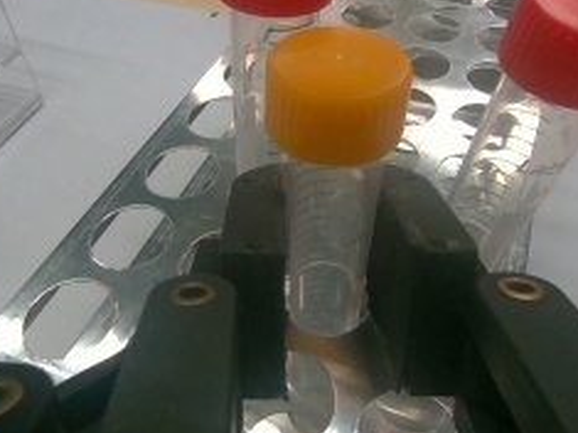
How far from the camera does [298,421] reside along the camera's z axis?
95 mm

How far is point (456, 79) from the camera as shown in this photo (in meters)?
0.163

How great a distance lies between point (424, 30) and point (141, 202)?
115 mm

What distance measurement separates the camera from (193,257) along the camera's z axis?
0.346ft

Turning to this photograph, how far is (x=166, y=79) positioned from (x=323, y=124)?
0.811ft

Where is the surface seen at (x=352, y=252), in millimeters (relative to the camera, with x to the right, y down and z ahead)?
(10, 6, 85)

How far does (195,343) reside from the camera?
0.062 meters

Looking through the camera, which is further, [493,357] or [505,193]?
[505,193]

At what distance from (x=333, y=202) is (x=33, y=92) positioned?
247 millimetres

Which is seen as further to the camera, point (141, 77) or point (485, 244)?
point (141, 77)

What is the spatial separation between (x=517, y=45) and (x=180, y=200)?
83 millimetres

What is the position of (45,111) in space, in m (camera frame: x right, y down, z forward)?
(-0.125, -0.054, 0.273)

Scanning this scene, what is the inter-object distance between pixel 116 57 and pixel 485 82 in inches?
8.64

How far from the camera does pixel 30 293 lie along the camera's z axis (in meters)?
0.111

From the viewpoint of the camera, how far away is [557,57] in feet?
0.236

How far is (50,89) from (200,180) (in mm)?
192

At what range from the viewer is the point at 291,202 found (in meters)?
0.079

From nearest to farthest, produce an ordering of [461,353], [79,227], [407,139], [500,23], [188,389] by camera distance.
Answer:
[188,389] → [461,353] → [79,227] → [407,139] → [500,23]

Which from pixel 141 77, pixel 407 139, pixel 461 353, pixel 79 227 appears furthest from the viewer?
pixel 141 77

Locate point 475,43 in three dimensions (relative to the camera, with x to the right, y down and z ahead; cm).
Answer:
(6.2, -5.7, 17.7)

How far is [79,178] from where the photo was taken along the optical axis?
9.52 inches

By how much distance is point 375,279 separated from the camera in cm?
9.0

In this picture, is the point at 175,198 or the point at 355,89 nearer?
the point at 355,89
